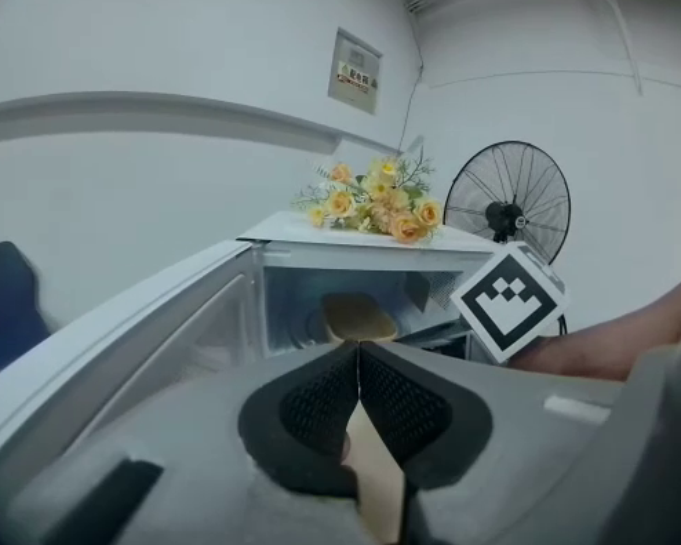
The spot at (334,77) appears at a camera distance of 102.8 cm.
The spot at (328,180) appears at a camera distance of 28.2 cm.
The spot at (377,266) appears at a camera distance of 25.5 cm.
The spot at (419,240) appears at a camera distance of 26.4 cm.
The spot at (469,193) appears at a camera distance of 90.5 cm.
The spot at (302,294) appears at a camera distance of 52.2 cm.
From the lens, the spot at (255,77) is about 78.8 cm away.
